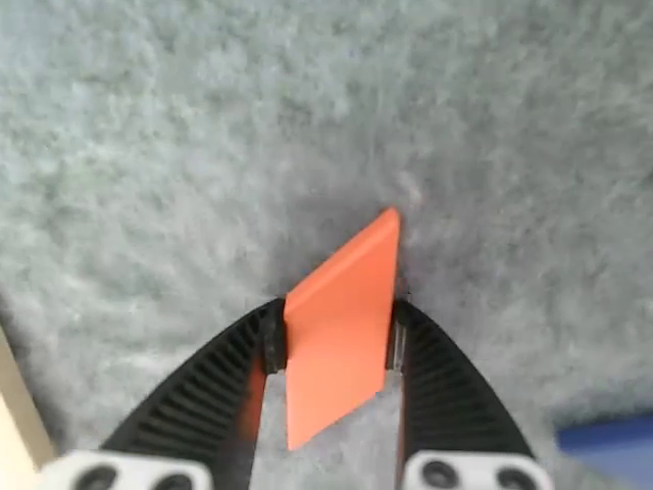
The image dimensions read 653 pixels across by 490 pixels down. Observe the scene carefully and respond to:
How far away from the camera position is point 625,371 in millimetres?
126

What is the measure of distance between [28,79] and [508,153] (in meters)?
0.105

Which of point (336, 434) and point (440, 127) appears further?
point (336, 434)

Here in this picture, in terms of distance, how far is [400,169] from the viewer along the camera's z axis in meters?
0.104

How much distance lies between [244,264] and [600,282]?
0.089 m

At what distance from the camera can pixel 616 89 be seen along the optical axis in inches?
3.78

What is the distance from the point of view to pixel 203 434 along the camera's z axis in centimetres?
8.2

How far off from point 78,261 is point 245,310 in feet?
0.142

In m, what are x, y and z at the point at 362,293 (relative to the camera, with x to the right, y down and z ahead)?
(0.006, 0.011, 0.109)

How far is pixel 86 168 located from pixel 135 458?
66 millimetres

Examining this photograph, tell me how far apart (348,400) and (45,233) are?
87 mm

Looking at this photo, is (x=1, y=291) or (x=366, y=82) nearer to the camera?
(x=366, y=82)

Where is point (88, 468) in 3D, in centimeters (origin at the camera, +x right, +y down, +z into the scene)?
(-3.9, 3.4, 7.1)

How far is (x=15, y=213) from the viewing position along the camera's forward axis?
0.363 ft

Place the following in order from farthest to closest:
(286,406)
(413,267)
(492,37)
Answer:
(286,406)
(413,267)
(492,37)

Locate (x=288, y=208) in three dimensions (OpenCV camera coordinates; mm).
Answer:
(-12, -9, 108)

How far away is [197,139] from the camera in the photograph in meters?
0.102

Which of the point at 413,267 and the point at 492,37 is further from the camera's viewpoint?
the point at 413,267

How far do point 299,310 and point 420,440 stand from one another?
0.042 meters

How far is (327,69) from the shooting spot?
9.6 cm

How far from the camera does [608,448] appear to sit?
0.422ft

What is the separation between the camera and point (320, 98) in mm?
98

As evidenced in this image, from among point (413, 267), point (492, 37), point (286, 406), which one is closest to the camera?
point (492, 37)
